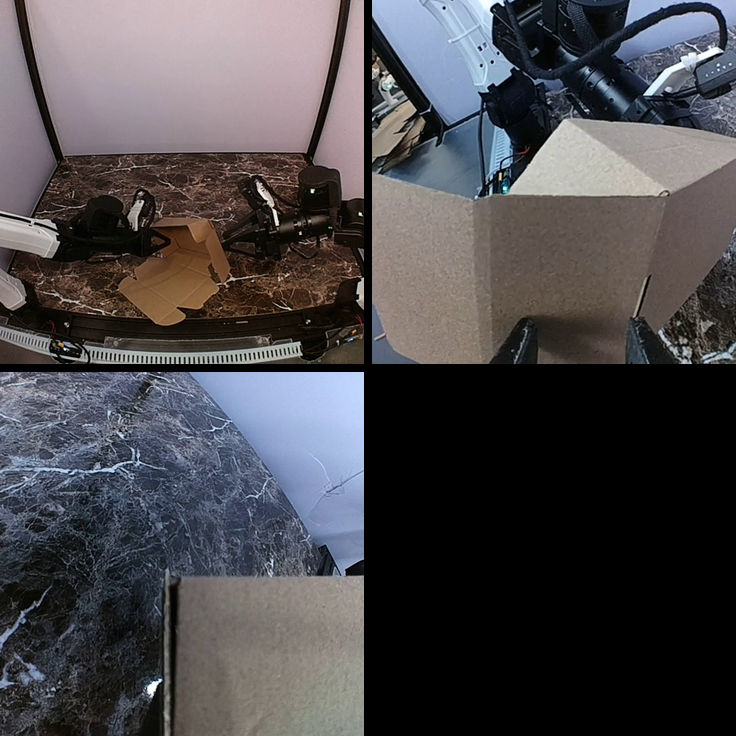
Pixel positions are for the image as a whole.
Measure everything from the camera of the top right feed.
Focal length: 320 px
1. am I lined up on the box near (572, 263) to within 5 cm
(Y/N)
Y
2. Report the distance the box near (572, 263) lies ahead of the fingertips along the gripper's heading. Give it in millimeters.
approximately 10 mm
